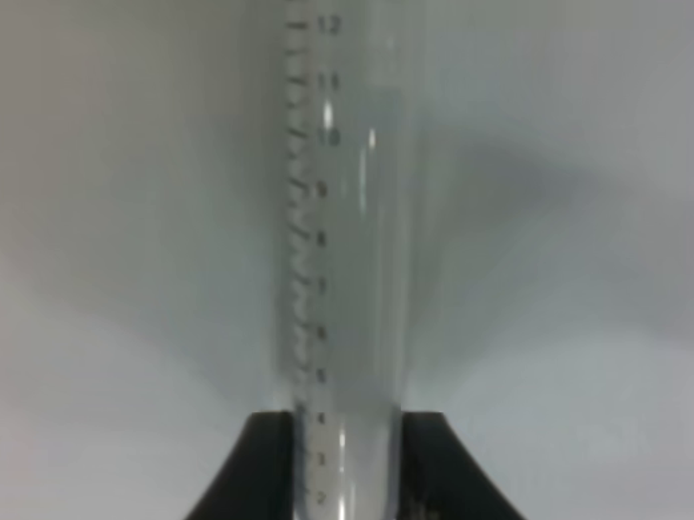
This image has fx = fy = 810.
- What is the depth value of the point at 522,432? Reply in plain English.
- Around 0.139m.
- What distance separates the point at 580,456 from the camera? Reply in plain English.
- Looks like 0.140m.
- What depth would a depth sensor at the camera report for the point at 466,193? Reply in plain English.
- Roughly 0.126m.
- Calculate the distance from the point at 580,456 to the point at 522,432. Reply in plain English.
- Estimated: 0.011m.
- How far into the scene is the point at 676,315, counting from the camera? Reply in plain English.
- 0.132m or so.
- how about the point at 163,107, is it farther than 0.09m from the camera
(Y/N)
- Y
